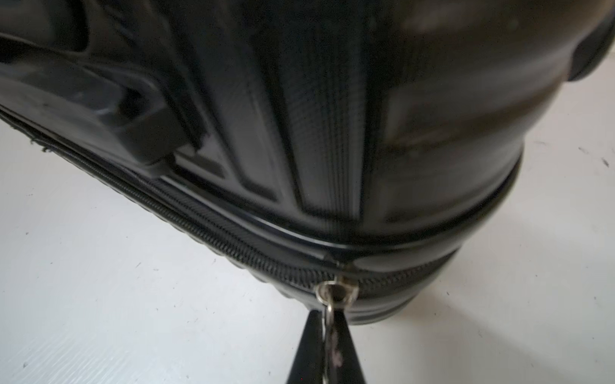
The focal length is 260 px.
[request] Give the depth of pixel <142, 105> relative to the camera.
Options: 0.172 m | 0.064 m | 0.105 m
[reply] 0.064 m
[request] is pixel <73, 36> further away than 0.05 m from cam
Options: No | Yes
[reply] Yes
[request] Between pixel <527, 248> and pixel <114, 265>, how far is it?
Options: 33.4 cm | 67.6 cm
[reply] 33.4 cm
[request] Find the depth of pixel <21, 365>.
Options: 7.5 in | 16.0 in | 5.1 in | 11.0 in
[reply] 7.5 in
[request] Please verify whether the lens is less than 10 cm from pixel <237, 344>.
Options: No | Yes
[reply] No
